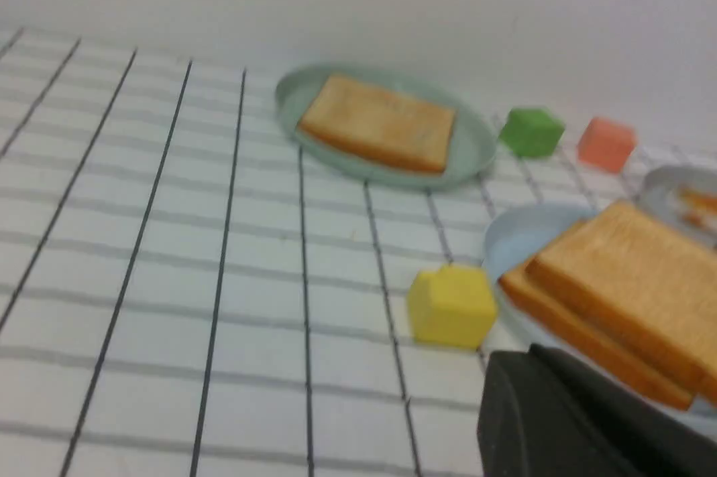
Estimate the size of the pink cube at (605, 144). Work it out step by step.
Physical size ≈ 4.2 cm
Opposite edges: (583, 136), (630, 153)
Apparent size = √((630 - 583)² + (153 - 136)²) = 50 px
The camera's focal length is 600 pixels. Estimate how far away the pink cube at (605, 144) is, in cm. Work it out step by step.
Distance = focal length × physical size / apparent size = 600 × 4.2 / 50 = 50.4 cm
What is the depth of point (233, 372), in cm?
30.0
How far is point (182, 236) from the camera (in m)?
0.383
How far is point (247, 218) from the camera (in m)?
0.413
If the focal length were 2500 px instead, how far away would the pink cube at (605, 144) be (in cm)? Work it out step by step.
Distance = focal length × physical size / apparent size = 2500 × 4.2 / 50 = 210.0 cm
